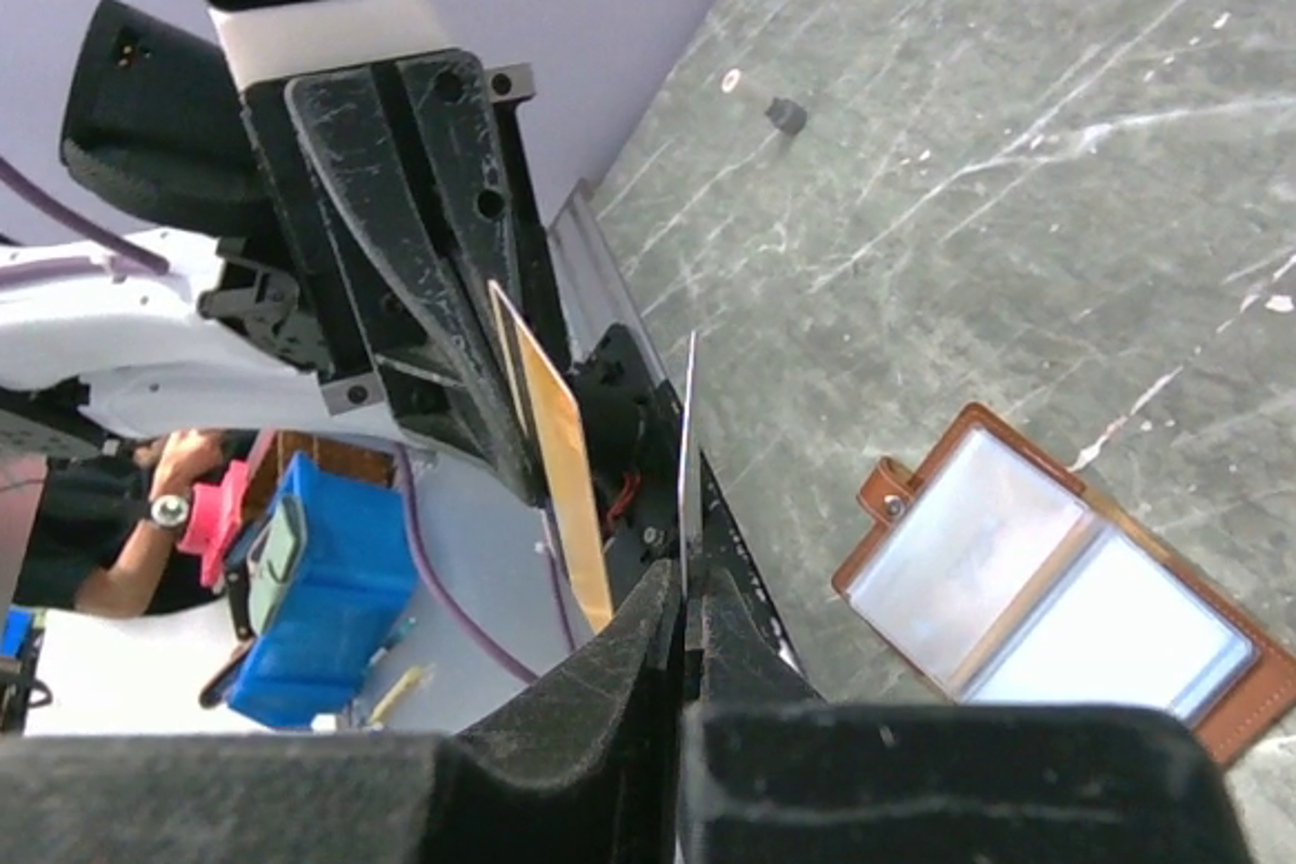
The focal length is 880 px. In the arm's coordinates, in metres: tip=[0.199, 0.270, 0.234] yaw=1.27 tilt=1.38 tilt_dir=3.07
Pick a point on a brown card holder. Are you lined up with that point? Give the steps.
Brown card holder: pixel (1277, 682)
Where the gripper would land, going straight down: (1220, 692)
Error right in the image: about 0.015 m
Error up in the image: about 0.002 m
Image right, in the arm's axes = (cos(yaw), sin(yaw)) = (cos(1.27), sin(1.27)) = (0.296, 0.955)
Image up, in the arm's axes = (-sin(yaw), cos(yaw)) = (-0.955, 0.296)
Move = error right * image right + error up * image up = 0.015 * (0.296, 0.955) + 0.002 * (-0.955, 0.296) = (0.003, 0.015) m
New position = tip + move = (0.199, 0.270) + (0.003, 0.015) = (0.202, 0.285) m
Distance to move = sqrt(0.003^2 + 0.015^2) = 0.015 m
Lined up (within 0.02 m)? 0.015 < 0.02, so yes
